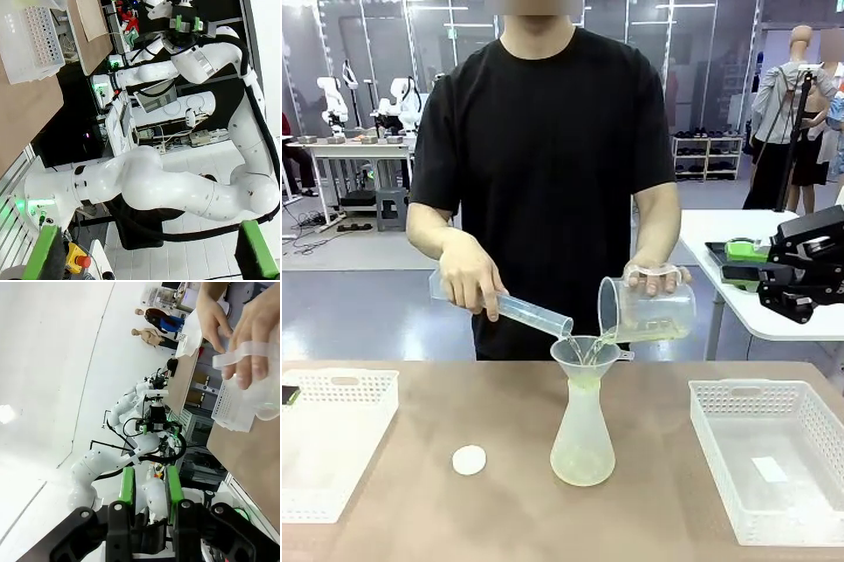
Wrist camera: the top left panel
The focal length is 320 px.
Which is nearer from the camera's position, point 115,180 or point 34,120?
point 34,120

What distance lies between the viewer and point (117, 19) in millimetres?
3661

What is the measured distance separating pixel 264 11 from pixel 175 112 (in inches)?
81.99

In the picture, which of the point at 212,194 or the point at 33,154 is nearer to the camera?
the point at 212,194

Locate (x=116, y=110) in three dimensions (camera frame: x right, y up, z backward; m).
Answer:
(-0.164, 0.207, -2.228)

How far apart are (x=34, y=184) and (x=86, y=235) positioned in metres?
2.348

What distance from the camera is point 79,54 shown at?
68.14 inches

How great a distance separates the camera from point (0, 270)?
25.82 inches

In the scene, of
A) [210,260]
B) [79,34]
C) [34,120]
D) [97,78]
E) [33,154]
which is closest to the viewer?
[34,120]

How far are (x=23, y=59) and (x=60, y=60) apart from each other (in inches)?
7.85

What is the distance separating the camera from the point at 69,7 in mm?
1671

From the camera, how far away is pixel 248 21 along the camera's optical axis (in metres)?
4.165

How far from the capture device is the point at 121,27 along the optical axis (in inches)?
149.89

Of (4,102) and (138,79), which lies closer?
(4,102)

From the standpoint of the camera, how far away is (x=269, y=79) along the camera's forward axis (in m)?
4.346

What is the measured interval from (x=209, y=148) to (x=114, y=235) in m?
2.165

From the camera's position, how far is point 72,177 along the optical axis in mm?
849

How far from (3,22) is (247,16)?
169.94 inches

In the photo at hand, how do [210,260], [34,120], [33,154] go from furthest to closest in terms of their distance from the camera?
1. [210,260]
2. [33,154]
3. [34,120]

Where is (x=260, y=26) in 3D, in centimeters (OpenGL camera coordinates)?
(170.7, 161.5, -407.4)

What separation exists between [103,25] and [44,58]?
188.1 centimetres

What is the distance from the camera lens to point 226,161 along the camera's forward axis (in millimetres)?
4373

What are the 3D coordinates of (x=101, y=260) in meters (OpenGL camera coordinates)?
(-0.154, -0.480, -1.191)
